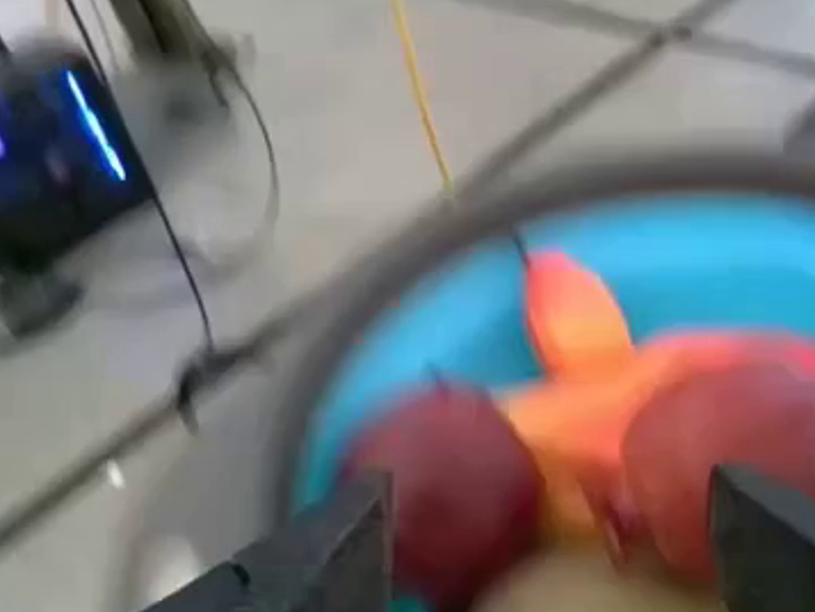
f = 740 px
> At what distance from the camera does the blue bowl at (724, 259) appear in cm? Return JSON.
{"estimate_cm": 22.0}
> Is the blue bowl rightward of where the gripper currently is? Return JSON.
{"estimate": true}
